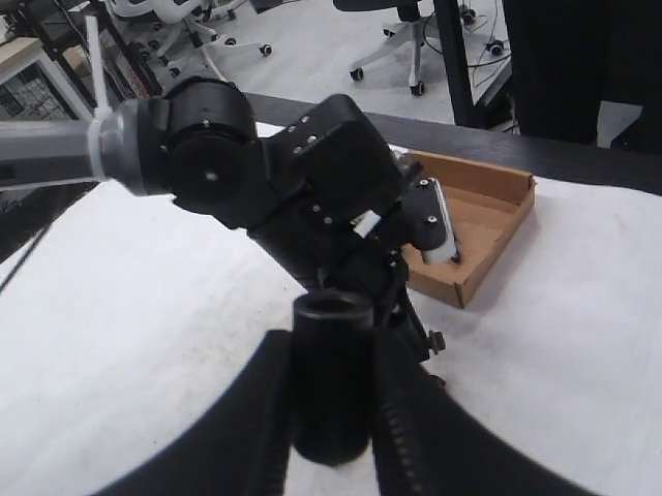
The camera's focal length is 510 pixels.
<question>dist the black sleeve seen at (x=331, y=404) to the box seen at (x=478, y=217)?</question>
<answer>0.472 meters</answer>
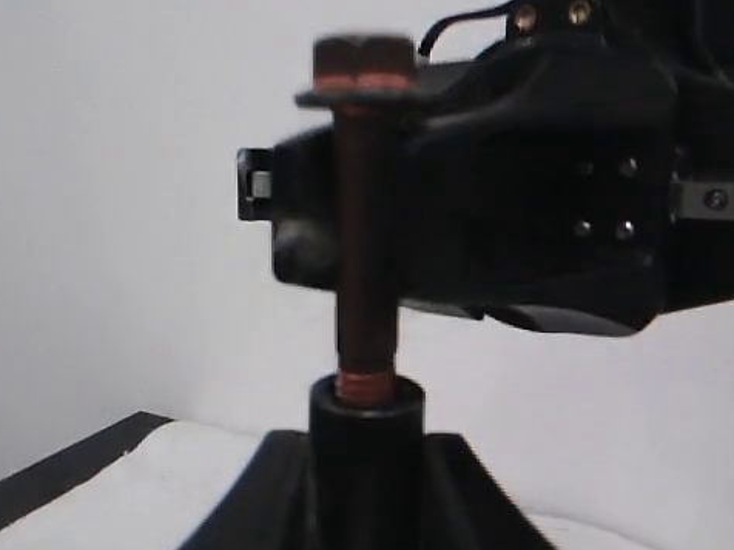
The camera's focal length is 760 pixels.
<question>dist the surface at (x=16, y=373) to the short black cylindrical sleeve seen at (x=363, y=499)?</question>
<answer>0.906 meters</answer>
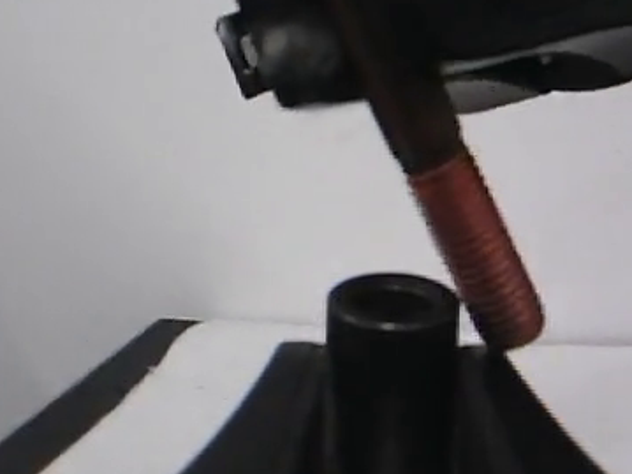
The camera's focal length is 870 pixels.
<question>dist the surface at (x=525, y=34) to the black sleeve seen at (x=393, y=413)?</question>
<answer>0.051 meters</answer>
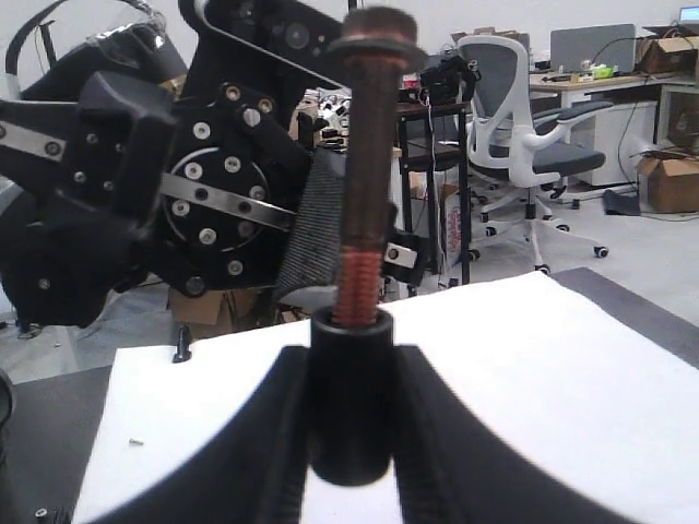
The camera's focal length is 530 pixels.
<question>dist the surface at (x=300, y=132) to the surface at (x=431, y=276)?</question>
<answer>0.970 meters</answer>
